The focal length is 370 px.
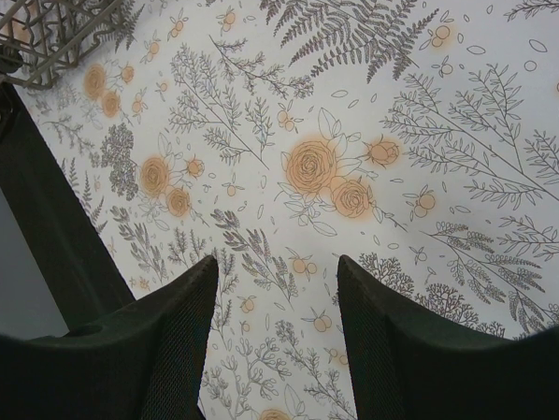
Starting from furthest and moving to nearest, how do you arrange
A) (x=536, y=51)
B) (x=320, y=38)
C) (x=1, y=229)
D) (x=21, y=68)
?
(x=1, y=229), (x=21, y=68), (x=320, y=38), (x=536, y=51)

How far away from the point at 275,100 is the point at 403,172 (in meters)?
0.119

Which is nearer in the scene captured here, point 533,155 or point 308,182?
point 533,155

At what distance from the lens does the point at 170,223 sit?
35.8 centimetres

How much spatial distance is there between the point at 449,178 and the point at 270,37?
17.9 centimetres

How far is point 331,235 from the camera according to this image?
0.276 m

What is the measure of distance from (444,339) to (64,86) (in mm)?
506

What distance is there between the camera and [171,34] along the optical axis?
356mm

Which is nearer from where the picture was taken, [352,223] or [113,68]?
[352,223]

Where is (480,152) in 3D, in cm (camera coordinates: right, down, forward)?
(12.4, -3.6, 22.7)

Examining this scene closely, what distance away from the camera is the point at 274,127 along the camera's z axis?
300mm

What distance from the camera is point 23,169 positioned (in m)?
0.492

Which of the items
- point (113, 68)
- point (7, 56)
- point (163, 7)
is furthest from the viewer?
point (7, 56)

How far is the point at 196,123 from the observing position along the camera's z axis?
340 mm

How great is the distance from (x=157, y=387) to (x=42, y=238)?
1.589ft

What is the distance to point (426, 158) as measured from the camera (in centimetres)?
24.2

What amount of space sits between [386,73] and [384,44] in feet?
0.067

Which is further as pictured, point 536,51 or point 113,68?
point 113,68

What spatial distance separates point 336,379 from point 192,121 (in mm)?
254

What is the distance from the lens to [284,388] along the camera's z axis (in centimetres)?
29.6

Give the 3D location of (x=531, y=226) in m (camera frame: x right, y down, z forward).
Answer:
(0.148, 0.010, 0.213)

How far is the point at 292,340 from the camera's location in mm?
292

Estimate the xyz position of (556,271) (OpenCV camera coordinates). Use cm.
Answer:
(15.9, 3.5, 20.7)
